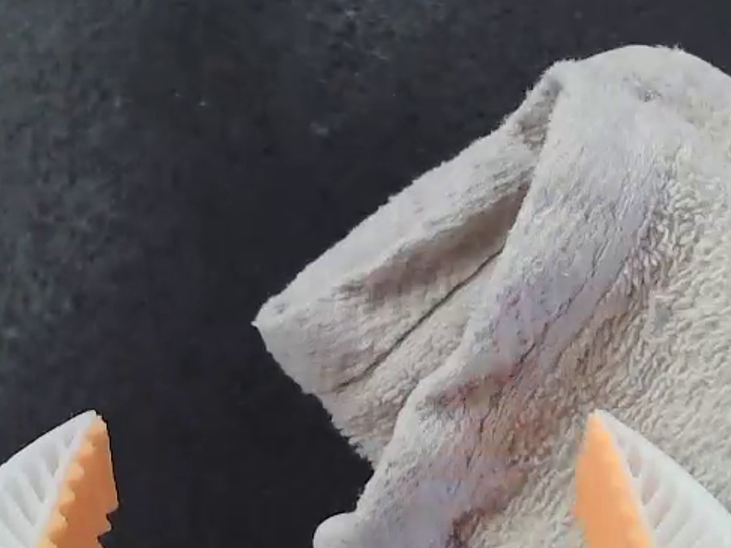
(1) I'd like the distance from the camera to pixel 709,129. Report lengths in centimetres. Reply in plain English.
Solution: Along the camera's viewing axis, pixel 709,129 is 14.9 cm out.
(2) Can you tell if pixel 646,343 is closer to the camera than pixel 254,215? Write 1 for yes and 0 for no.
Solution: 1
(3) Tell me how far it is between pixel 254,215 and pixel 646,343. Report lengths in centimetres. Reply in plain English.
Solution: The direct distance between pixel 254,215 and pixel 646,343 works out to 10.2 cm.
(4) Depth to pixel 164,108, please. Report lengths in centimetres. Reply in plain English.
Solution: The camera is separated from pixel 164,108 by 21.4 cm.
